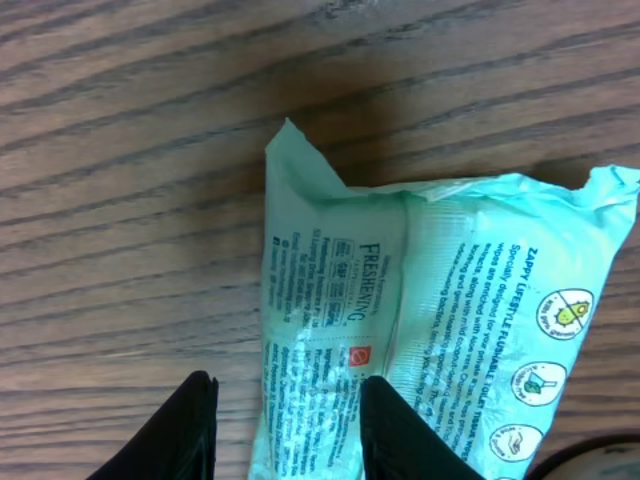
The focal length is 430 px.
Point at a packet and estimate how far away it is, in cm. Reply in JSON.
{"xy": [435, 278], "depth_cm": 9.1}
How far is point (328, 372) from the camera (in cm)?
9.8
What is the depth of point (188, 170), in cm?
11.0
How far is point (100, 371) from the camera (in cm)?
13.2
